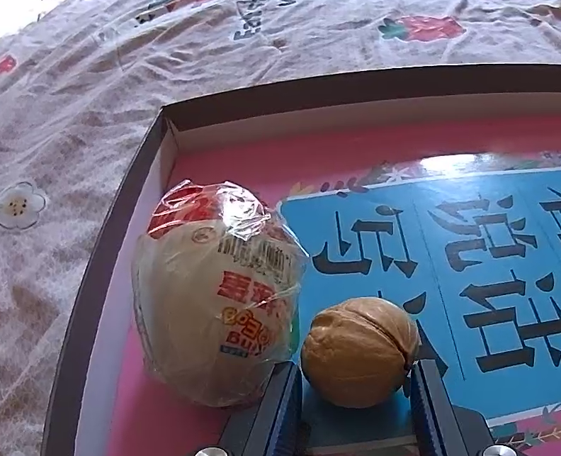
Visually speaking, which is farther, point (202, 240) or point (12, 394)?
point (12, 394)

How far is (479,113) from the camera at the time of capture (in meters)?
0.216

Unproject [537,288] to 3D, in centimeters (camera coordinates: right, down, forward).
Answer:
(9.0, 2.1, 13.5)

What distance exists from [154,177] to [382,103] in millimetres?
122

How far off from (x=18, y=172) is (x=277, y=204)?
0.588 ft

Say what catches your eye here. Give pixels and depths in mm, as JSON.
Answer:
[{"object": "pale flower-print sheet", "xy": [12, 171], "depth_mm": 249}, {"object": "shallow dark-rimmed box lid", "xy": [111, 271], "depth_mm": 159}]

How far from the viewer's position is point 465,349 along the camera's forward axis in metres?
0.126

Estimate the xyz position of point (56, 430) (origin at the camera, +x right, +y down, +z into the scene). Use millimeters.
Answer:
(-68, 56, 106)

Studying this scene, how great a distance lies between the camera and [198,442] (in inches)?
4.82

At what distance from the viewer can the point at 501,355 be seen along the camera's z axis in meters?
0.121

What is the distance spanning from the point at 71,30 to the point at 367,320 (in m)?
0.506

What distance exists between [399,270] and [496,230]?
4.5cm

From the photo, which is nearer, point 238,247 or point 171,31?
point 238,247

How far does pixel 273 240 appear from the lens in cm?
12.2

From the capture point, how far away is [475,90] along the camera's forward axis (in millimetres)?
213

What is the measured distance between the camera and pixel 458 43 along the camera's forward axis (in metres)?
0.293

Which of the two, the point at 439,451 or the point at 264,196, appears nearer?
the point at 439,451

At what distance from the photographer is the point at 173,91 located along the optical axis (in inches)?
11.60
